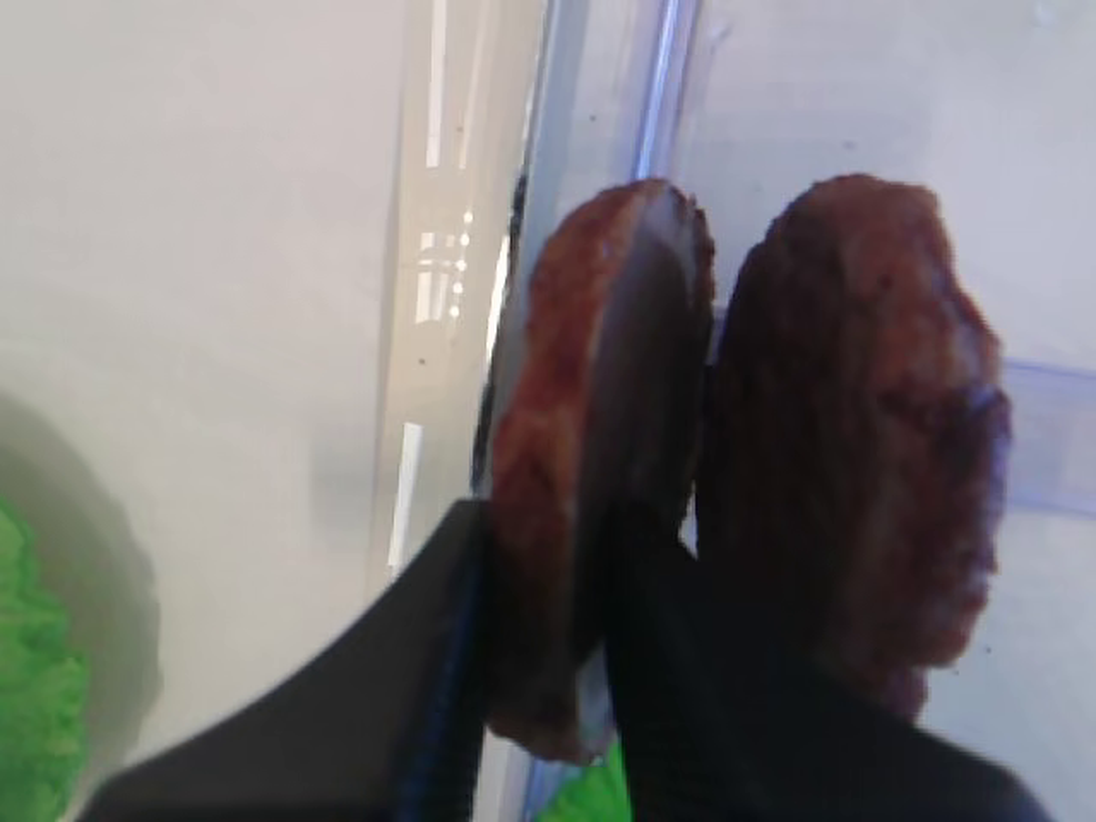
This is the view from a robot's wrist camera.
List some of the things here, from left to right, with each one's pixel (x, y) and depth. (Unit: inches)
- green lettuce: [43, 680], 6.6 in
- clear plastic container: [250, 249], 6.9 in
- clear plastic container: [987, 105], 7.0 in

